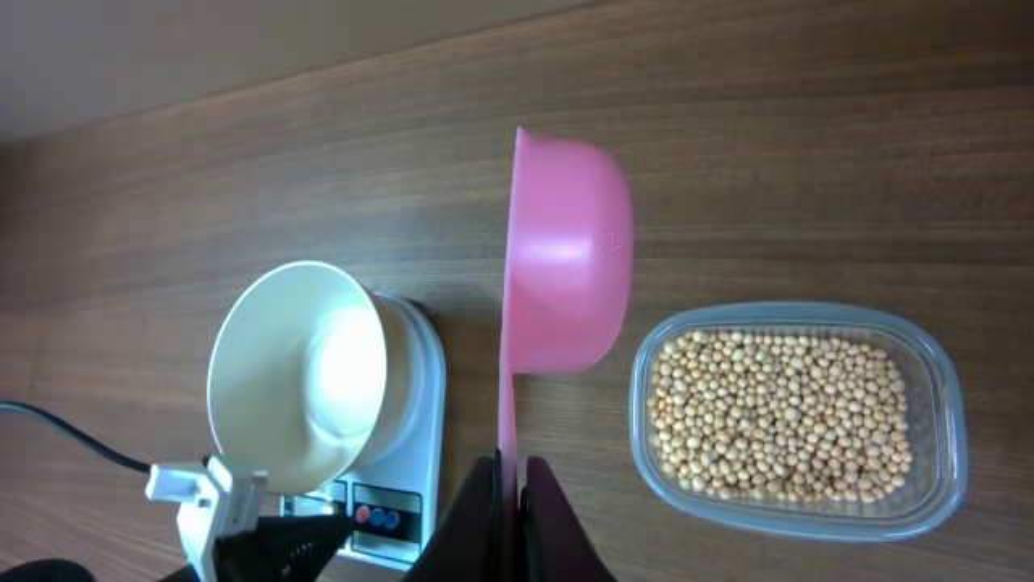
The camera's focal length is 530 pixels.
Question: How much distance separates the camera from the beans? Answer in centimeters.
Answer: The beans sits about 30.2 centimeters away.

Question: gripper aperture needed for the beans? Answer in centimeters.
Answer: Maybe 9.2 centimeters.

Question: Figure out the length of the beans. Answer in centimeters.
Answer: I'd guess 14.2 centimeters.

